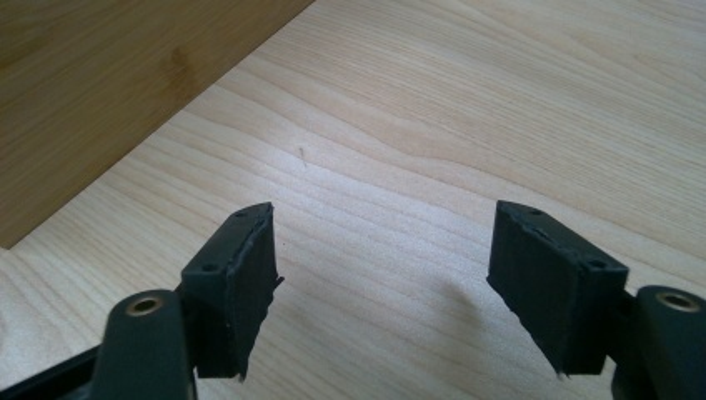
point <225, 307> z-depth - 0.066 m
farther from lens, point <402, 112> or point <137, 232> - point <402, 112>
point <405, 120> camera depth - 0.152 m
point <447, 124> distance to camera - 0.151 m
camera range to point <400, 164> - 0.140 m
